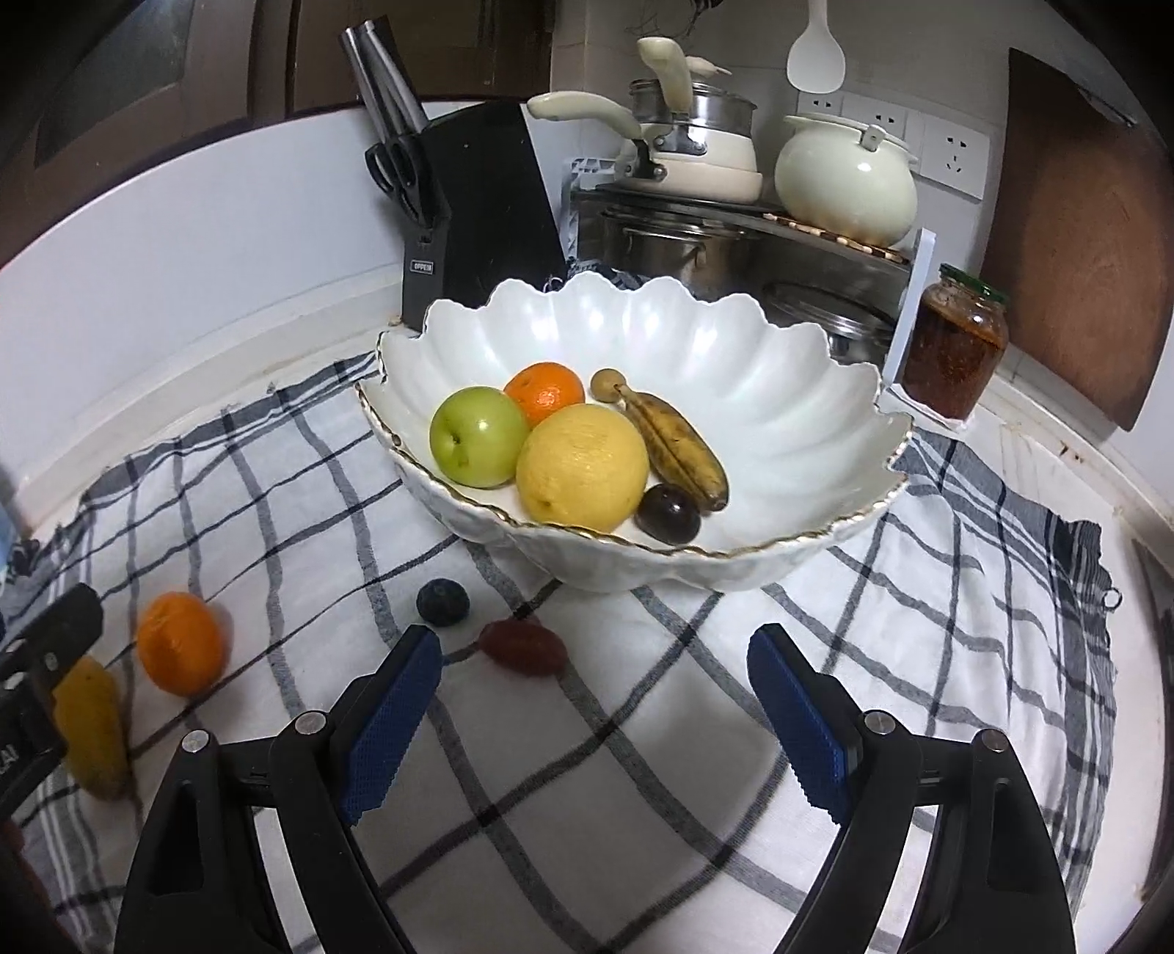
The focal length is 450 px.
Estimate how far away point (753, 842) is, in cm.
11.3
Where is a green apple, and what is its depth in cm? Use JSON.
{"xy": [478, 437], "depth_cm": 19.2}
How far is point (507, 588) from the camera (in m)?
0.19
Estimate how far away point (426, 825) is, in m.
0.11
